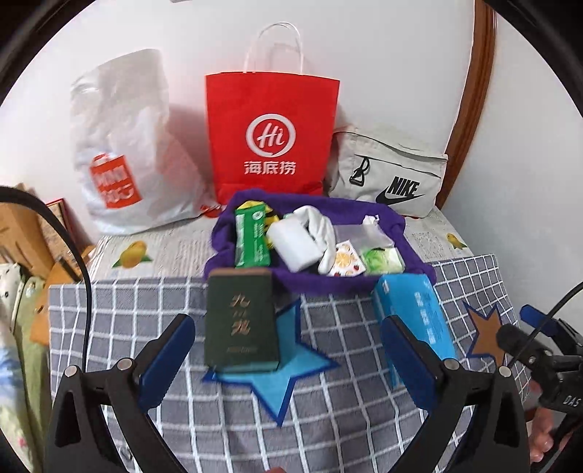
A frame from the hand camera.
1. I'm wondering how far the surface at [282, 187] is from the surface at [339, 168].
0.134 m.
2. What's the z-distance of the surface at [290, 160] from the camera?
0.399 m.
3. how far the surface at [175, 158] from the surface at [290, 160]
0.212 m.
